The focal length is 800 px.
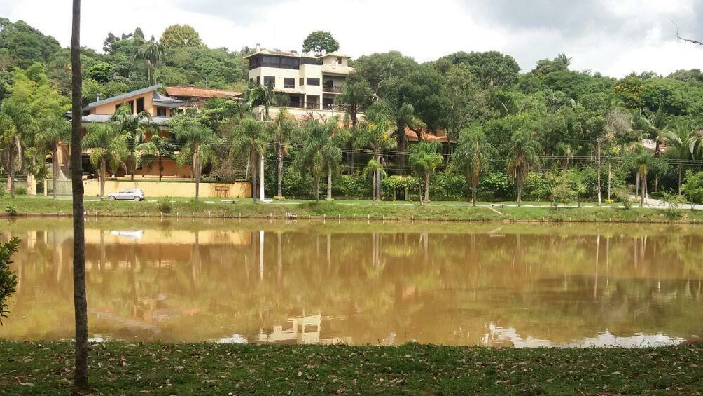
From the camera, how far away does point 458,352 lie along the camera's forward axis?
9.68 metres

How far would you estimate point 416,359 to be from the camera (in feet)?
29.7

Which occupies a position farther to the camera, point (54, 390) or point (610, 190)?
point (610, 190)

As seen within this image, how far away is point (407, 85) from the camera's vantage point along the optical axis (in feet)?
236

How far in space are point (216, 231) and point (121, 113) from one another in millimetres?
27391

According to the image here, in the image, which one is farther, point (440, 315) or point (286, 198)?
point (286, 198)

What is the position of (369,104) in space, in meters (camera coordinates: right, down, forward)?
(1.80, -9.08, 78.28)

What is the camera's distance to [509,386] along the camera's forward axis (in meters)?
7.74

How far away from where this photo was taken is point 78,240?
7.89 metres

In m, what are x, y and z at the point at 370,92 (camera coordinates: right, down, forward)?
(1.91, -10.08, 77.19)

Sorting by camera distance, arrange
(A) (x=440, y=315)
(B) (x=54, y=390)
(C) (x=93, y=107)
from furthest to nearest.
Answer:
1. (C) (x=93, y=107)
2. (A) (x=440, y=315)
3. (B) (x=54, y=390)

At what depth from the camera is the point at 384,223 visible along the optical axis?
5132 centimetres

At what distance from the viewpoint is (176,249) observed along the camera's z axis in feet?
106

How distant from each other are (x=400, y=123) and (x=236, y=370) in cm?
5913

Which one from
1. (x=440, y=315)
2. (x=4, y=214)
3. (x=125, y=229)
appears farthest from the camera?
(x=4, y=214)

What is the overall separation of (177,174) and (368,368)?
6379cm

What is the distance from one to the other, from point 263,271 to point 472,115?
180 feet

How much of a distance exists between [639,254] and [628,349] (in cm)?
2410

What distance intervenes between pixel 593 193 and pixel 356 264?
43.5 m

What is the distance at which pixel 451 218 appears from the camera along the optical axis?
54.5 m

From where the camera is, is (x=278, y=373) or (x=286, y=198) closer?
(x=278, y=373)

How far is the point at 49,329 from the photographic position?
15156 mm

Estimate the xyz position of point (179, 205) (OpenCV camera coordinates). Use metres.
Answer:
(-11.34, 0.50, 54.47)
